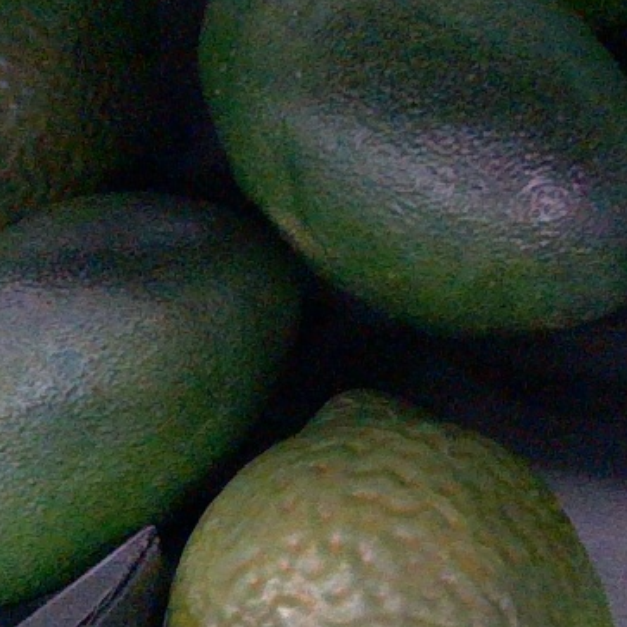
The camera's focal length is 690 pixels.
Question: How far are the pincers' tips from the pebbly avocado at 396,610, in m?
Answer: 0.028 metres

